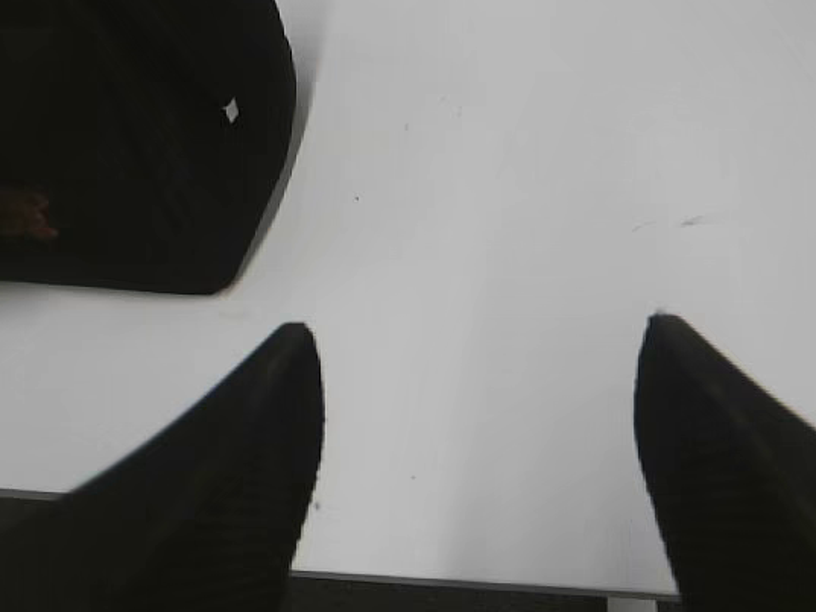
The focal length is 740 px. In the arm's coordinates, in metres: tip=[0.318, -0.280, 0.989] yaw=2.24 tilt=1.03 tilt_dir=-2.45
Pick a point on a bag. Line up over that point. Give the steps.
Bag: at (149, 85)
Spot straight below the gripper: (492, 599)
Gap right in the picture ≈ -0.136 m
Gap up in the picture ≈ 0.174 m
Picture right, in the arm's axes = (cos(yaw), sin(yaw)) = (cos(2.24), sin(2.24)) = (-0.620, 0.784)
Picture up, in the arm's axes = (-sin(yaw), cos(yaw)) = (-0.784, -0.620)
Move = gap right × picture right + gap up × picture up = -0.136 × (-0.620, 0.784) + 0.174 × (-0.784, -0.620) = (-0.052, -0.215) m
Goal = tip + move = (0.318, -0.280) + (-0.052, -0.215) = (0.266, -0.495) m
Length of the move = √((-0.052)² + (-0.215)²) = 0.221 m
Already lined up (within 0.02 m)? 0.221 ≥ 0.02, so no
